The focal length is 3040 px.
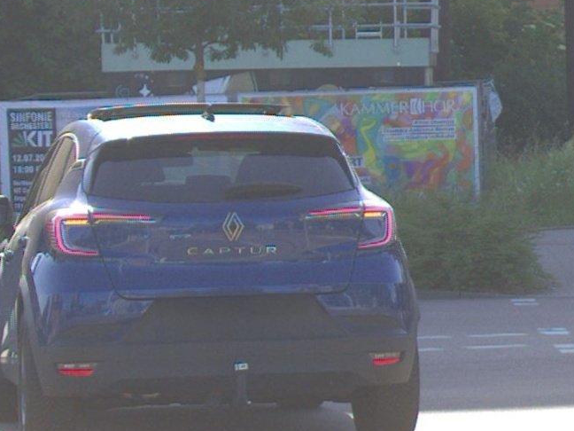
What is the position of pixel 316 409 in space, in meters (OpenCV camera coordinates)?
(0.14, 0.88, 13.96)

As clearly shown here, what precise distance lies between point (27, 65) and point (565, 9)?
12929mm

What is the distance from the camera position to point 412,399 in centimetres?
1343

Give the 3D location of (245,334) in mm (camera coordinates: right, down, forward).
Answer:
(-174, 506, 13072)

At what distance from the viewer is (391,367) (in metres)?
13.1

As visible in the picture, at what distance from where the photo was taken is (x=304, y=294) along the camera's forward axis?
13043mm

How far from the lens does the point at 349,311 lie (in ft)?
42.7

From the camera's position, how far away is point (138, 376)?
42.6 ft

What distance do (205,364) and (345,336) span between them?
62 centimetres

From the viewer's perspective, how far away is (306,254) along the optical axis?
42.9 feet

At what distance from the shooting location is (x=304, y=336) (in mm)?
12973

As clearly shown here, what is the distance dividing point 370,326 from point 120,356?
3.56 feet

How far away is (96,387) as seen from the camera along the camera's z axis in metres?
12.9

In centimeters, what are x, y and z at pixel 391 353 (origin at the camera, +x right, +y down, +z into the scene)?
(45, 59, 1309)

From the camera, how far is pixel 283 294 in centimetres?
1303

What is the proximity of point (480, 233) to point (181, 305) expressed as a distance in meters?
19.8
